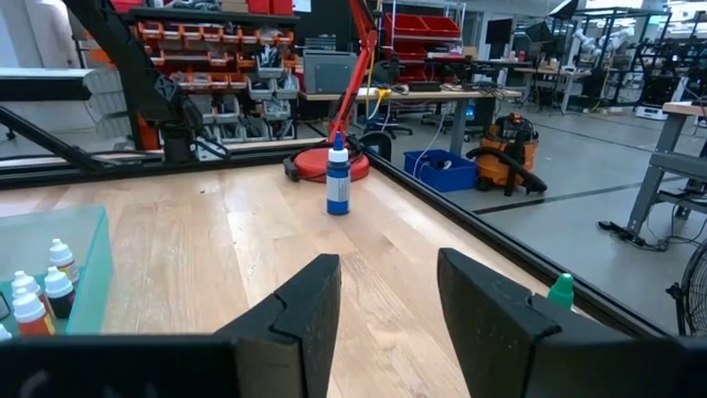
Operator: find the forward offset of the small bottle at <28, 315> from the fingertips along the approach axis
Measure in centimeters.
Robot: 10.5 centimeters
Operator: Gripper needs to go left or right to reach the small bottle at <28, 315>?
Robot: left
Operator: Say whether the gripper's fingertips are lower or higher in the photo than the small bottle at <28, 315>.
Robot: higher
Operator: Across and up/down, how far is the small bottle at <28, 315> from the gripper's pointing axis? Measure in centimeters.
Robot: left by 23.7 centimeters, down by 10.5 centimeters
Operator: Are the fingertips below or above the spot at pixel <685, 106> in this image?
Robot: below
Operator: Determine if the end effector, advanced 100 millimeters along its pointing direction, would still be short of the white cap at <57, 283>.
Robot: yes
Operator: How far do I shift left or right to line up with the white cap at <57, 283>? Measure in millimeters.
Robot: left by 267 millimeters
